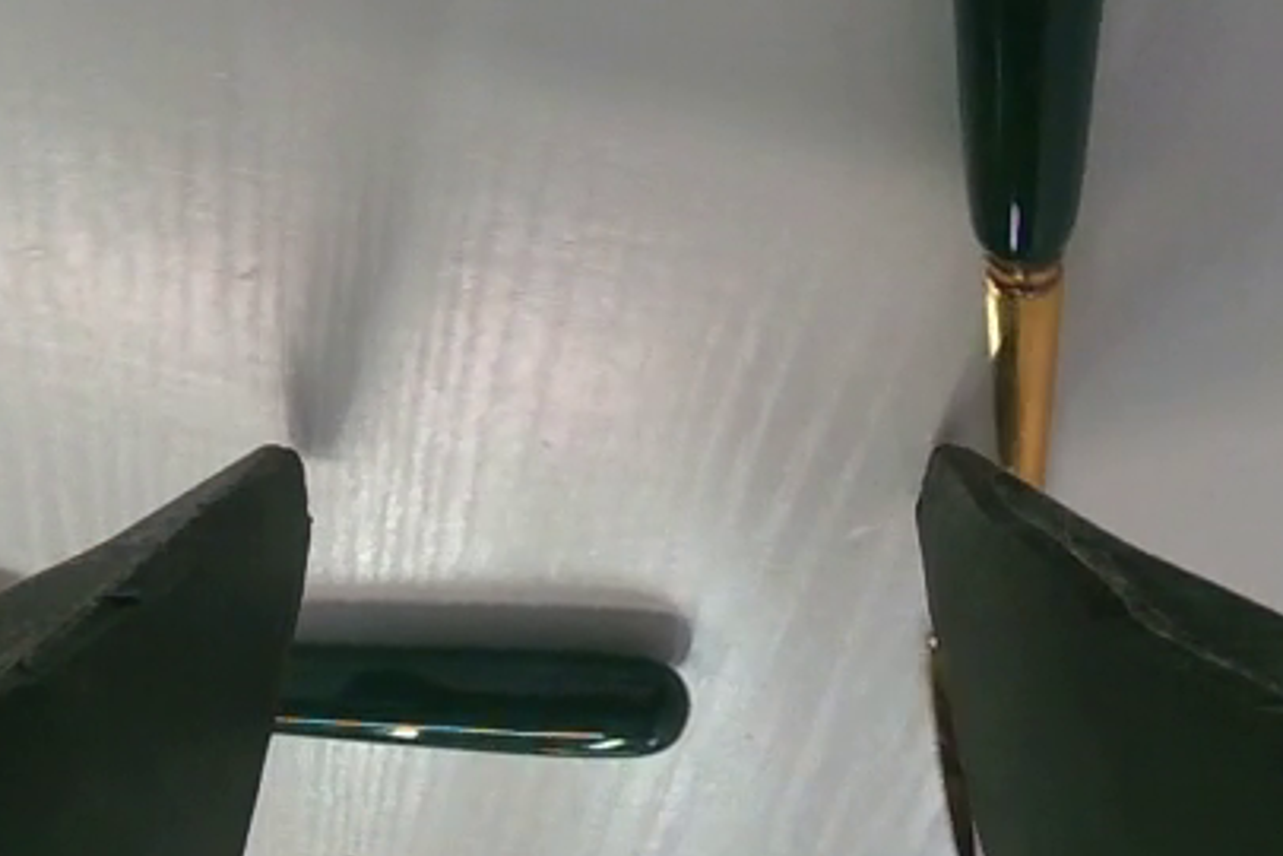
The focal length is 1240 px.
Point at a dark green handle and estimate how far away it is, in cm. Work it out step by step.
Pixel: (448, 699)
Opposite edges: (481, 745), (486, 650)
Size in pixels = sqrt((486 - 481)^2 + (745 - 650)^2) = 95 px
Physical size ≈ 1.4 cm
Distance from the camera = focal length * physical size / size in pixels = 1240 * 1.4 / 95 = 18.3 cm
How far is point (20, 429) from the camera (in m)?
0.154
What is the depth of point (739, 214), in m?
0.131
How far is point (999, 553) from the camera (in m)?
0.118
